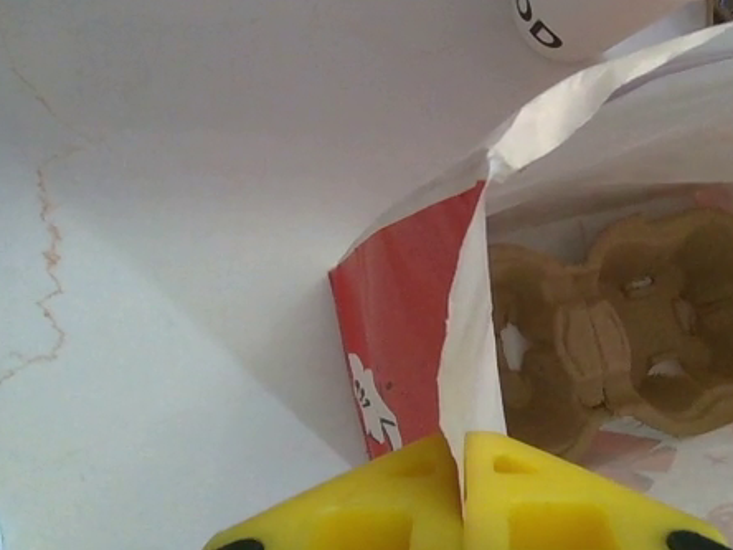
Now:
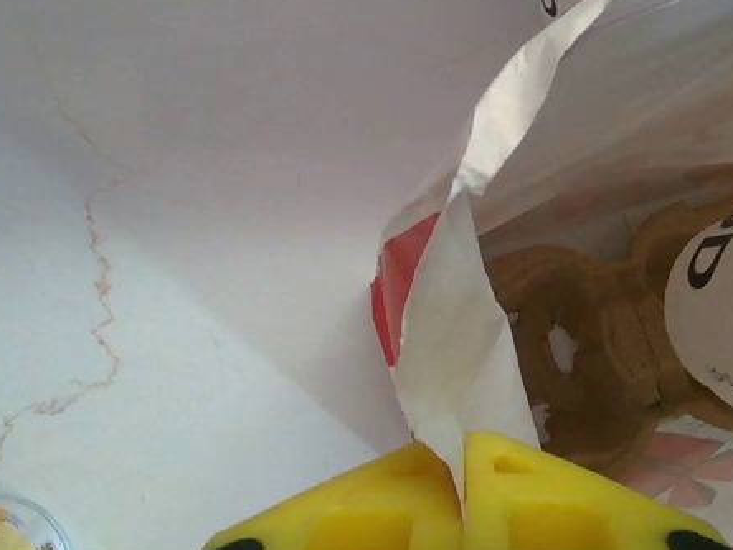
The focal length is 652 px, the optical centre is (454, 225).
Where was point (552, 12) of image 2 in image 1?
[526, 17]
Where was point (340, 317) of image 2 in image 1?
[298, 303]
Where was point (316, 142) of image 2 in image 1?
[284, 125]
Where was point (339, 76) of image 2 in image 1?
[311, 61]
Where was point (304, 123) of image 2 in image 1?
[273, 104]
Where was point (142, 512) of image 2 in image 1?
[80, 492]
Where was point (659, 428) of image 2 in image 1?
[602, 427]
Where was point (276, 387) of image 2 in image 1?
[229, 369]
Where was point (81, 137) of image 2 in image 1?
[37, 101]
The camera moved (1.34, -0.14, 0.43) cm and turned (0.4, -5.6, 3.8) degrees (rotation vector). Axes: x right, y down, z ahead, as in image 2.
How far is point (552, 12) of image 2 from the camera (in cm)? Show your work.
In image 1: (526, 17)
Lens distortion: small
With the camera's turn undone = (526, 17) rotated by (-0.4, 5.6, -3.8) degrees = (577, 12)
Disparity in x = 577 - 552 = 25 px
Pixels from centre = 577 - 454 = 123 px
Depth = (focal length * move right - pixels from centre * move ahead) / disparity = (652 * 1.34 - 123 * 0.43) / 25 = (873.68 - 52.89) / 25 = 820.79 / 25 = 32.8 cm
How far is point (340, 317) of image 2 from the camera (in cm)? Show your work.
In image 1: (298, 303)
Lens distortion: small
With the camera's turn undone = (298, 303) rotated by (-0.4, 5.6, -3.8) degrees = (369, 314)
Disparity in x = 369 - 340 = 29 px
Pixels from centre = 369 - 454 = -85 px
Depth = (focal length * move right - pixels from centre * move ahead) / disparity = (652 * 1.34 - (-85) * 0.43) / 29 = (873.68 - (-36.55)) / 29 = 910.23 / 29 = 31.4 cm
